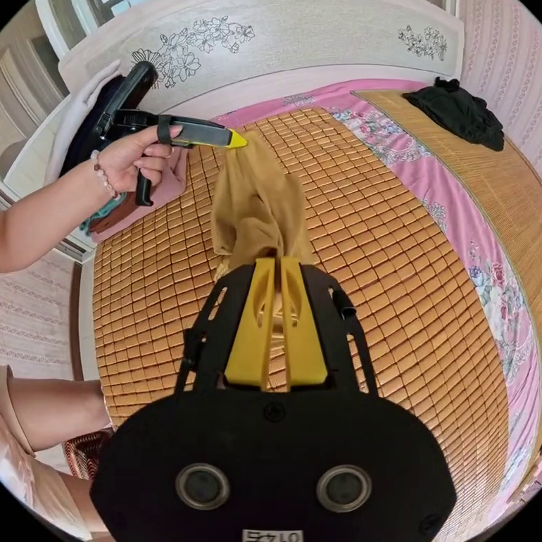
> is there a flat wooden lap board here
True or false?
false
